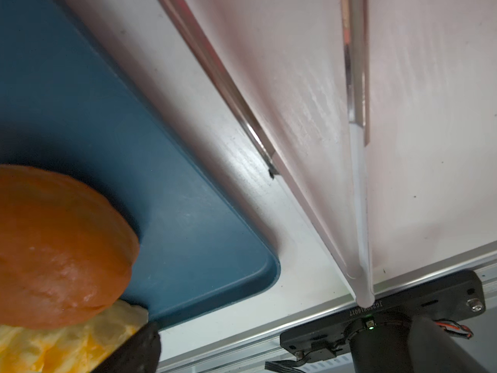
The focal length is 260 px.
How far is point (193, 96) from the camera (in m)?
0.127
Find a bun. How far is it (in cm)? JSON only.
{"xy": [31, 247], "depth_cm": 11.5}
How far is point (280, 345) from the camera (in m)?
0.279
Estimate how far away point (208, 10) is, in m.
0.105
